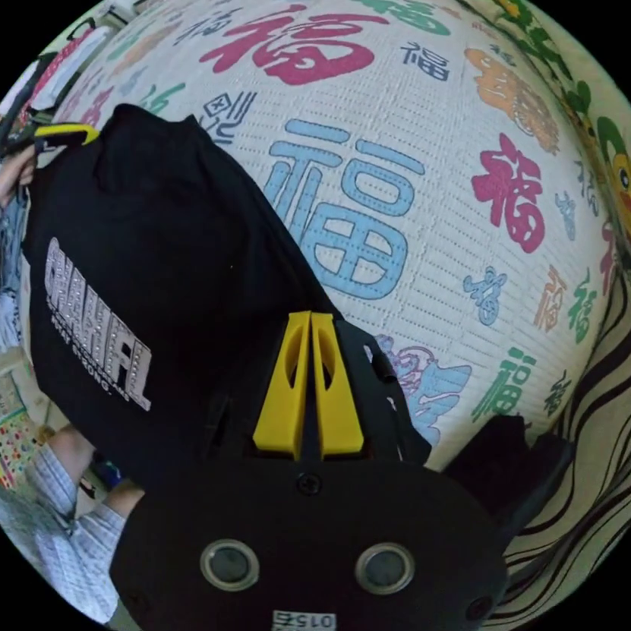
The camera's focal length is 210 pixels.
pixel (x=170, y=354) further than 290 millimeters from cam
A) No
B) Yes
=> A) No
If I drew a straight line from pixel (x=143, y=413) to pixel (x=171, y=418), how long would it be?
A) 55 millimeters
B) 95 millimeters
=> A) 55 millimeters
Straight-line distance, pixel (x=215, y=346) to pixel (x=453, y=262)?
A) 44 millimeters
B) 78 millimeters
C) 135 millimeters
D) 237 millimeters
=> D) 237 millimeters
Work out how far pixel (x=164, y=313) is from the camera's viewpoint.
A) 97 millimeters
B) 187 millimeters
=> B) 187 millimeters
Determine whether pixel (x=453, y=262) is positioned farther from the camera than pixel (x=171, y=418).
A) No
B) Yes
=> A) No
